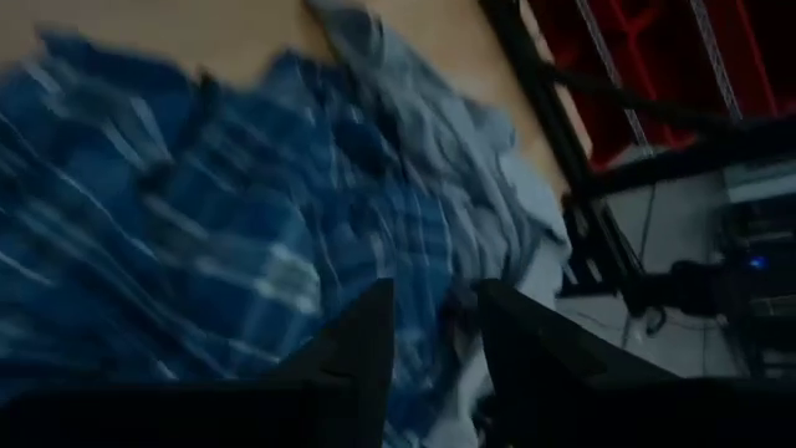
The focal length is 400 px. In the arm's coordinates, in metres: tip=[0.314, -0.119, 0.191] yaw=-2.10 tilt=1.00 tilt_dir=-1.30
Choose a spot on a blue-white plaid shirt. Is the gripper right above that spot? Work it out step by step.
Blue-white plaid shirt: pixel (185, 249)
Going straight down, the gripper lands at: (259, 318)
Gap right in the image ≈ -0.027 m
Gap up in the image ≈ 0.030 m
Image right, in the arm's axes = (cos(yaw), sin(yaw)) = (cos(-2.10), sin(-2.10)) = (-0.505, -0.863)
Image up, in the arm's axes = (-sin(yaw), cos(yaw)) = (0.863, -0.505)
Move = gap right × image right + gap up × image up = -0.027 × (-0.505, -0.863) + 0.030 × (0.863, -0.505) = (0.040, 0.008) m
New position = tip + move = (0.314, -0.119) + (0.040, 0.008) = (0.354, -0.111) m
Distance to move = √(0.040² + 0.008²) = 0.041 m
Lined up (within 0.02 m)? 0.041 ≥ 0.02, so no
